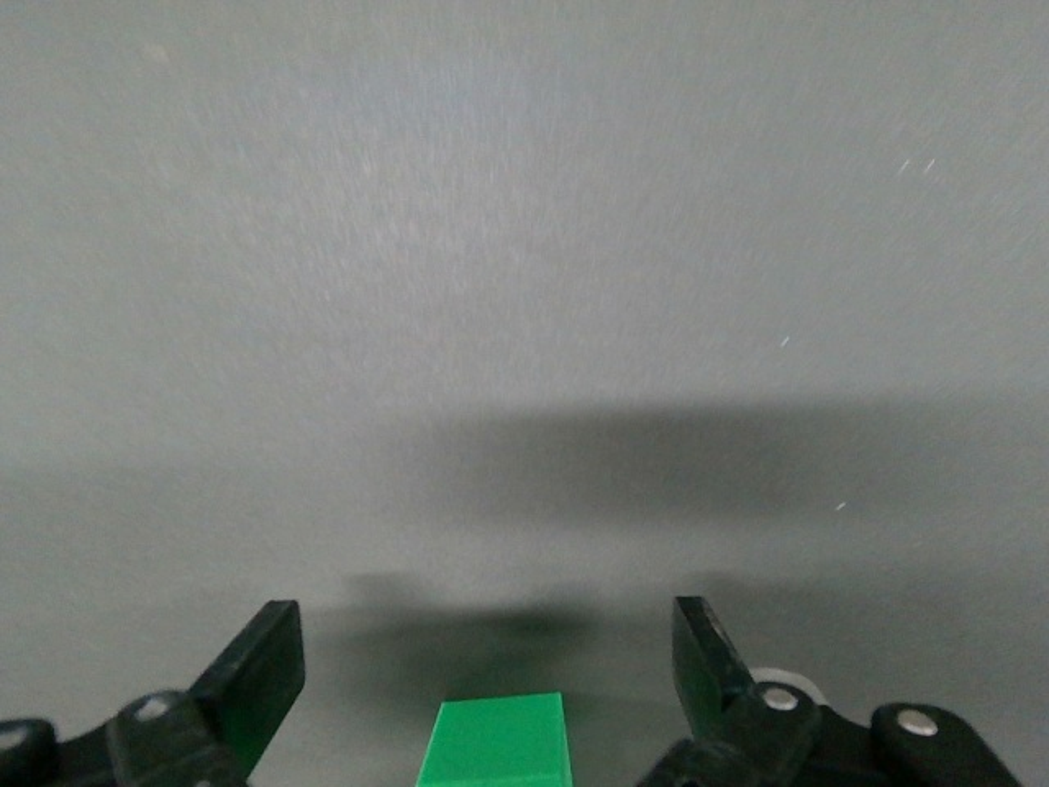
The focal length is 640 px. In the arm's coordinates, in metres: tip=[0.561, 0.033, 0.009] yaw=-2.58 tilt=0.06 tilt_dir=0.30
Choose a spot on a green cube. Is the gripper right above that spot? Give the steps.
Green cube: pixel (508, 738)
Where the gripper would land: (496, 613)
Error right in the image ~ 0.004 m
Error up in the image ~ -0.027 m
Image right, in the arm's axes = (cos(yaw), sin(yaw)) = (cos(-2.58), sin(-2.58)) = (-0.846, -0.533)
Image up, in the arm's axes = (-sin(yaw), cos(yaw)) = (0.533, -0.846)
Move = error right * image right + error up * image up = 0.004 * (-0.846, -0.533) + (-0.027) * (0.533, -0.846) = (-0.018, 0.021) m
Target = tip + move = (0.561, 0.033) + (-0.018, 0.021) = (0.543, 0.054) m
Distance to move = sqrt((-0.018)**2 + 0.021**2) = 0.028 m
Lined up (within 0.02 m)? 0.028 >= 0.02, so no
